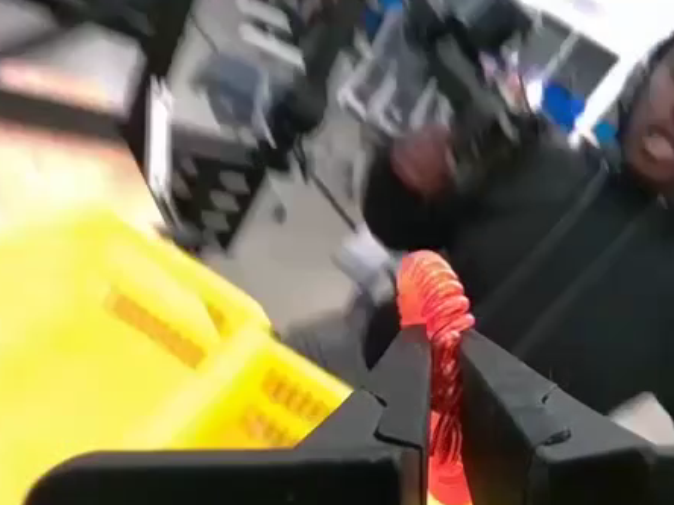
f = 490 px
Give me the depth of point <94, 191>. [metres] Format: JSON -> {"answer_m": 0.629}
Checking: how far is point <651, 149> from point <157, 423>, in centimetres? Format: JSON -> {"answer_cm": 54.5}
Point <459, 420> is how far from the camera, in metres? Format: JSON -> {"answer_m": 0.091}
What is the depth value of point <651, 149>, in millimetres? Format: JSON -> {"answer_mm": 501}
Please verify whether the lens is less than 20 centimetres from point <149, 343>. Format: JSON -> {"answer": false}
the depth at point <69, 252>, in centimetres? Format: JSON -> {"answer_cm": 25.9}
